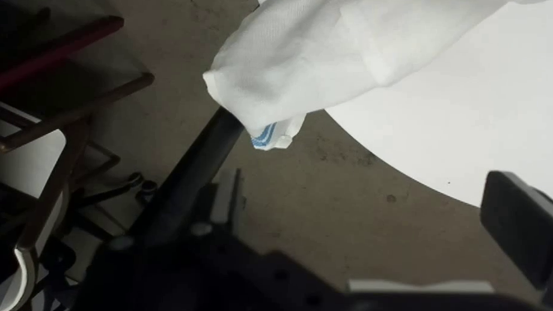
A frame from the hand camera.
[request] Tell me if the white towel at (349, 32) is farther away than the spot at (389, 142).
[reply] no
